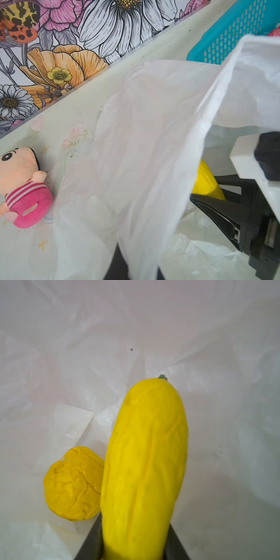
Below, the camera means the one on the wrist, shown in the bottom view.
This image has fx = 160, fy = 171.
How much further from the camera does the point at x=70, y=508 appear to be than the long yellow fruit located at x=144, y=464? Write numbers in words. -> seven centimetres
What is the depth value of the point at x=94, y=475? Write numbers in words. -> fifteen centimetres
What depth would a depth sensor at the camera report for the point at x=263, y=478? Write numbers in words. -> fourteen centimetres
